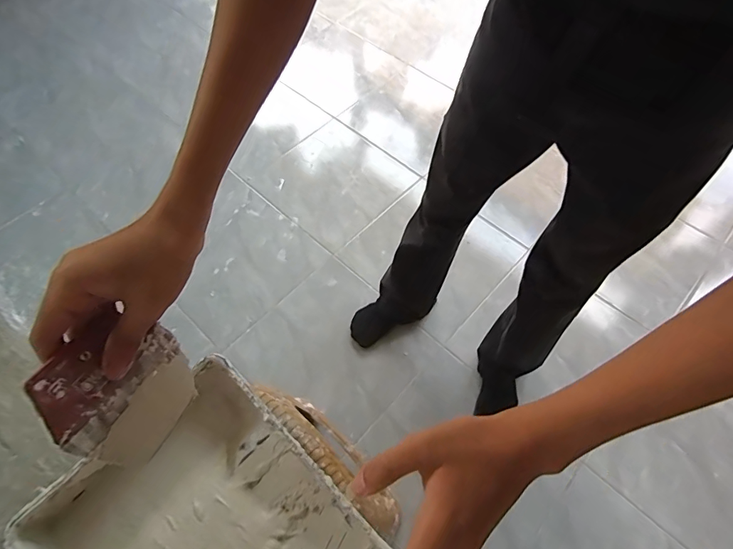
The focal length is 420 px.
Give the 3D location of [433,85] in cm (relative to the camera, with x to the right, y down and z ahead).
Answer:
(23.4, -66.6, 148.4)

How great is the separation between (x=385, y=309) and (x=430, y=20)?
130.4 cm

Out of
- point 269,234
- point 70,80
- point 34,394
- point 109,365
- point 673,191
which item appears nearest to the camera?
point 34,394

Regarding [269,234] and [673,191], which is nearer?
[673,191]

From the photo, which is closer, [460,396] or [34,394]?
[34,394]

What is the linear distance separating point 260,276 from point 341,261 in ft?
0.745

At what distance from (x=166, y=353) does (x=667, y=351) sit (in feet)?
1.115

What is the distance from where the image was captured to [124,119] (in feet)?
4.663

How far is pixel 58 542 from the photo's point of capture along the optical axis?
1.550 ft

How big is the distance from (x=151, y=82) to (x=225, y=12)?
58.76 inches

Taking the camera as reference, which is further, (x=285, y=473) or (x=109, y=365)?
(x=285, y=473)

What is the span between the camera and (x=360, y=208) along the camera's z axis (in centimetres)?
125.6

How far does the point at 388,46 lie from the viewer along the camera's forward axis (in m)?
1.669

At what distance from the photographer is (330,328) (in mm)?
1104

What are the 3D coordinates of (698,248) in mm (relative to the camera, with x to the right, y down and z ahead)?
(978, -77, 1242)

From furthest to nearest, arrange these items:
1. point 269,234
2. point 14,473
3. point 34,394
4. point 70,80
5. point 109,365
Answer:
point 70,80
point 269,234
point 14,473
point 109,365
point 34,394

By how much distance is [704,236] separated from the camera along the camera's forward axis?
1255 mm

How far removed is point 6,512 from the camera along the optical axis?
20.27 inches

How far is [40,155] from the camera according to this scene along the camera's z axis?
1.339 m

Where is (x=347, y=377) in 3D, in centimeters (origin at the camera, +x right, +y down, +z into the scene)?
(-4.6, 25.3, 103.0)

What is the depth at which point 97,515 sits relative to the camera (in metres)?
0.505

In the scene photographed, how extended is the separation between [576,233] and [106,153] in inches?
54.65

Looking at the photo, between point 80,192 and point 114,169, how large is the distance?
0.121 m
